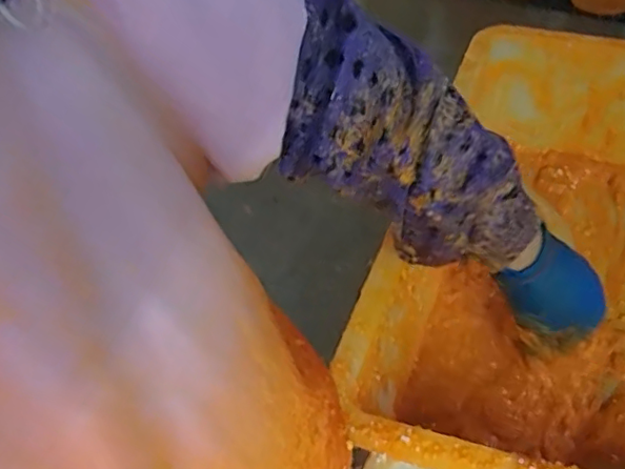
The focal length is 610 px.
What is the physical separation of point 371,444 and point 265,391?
0.152m

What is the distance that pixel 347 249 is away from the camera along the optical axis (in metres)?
1.804

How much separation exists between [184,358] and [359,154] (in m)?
0.225

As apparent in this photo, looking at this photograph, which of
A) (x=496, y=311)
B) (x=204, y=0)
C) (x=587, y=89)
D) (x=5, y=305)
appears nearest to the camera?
(x=5, y=305)

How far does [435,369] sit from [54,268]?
1.359 feet

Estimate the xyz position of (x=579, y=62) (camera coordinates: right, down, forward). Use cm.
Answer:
(32.9, -21.0, 72.5)

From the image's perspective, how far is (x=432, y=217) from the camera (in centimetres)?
40.9

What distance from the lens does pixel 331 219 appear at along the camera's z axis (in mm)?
1827

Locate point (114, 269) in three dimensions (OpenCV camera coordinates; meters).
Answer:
(-0.067, 0.014, 0.229)

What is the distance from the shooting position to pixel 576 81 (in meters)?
0.736

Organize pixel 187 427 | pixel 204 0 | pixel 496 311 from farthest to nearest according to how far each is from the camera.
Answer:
pixel 496 311 > pixel 204 0 > pixel 187 427

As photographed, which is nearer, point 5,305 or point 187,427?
point 5,305

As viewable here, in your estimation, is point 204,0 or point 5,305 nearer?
point 5,305

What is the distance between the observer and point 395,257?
0.502 metres

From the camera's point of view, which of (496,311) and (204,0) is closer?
(204,0)

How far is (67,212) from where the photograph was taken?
219 millimetres

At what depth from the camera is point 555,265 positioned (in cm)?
45.6

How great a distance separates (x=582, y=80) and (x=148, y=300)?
2.195 feet

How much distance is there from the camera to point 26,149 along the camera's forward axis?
0.698 ft

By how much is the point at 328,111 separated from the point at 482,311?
29.8 cm

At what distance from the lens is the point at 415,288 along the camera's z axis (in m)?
0.544

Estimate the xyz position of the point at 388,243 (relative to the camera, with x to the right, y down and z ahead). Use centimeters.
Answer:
(6.7, 0.9, 50.7)
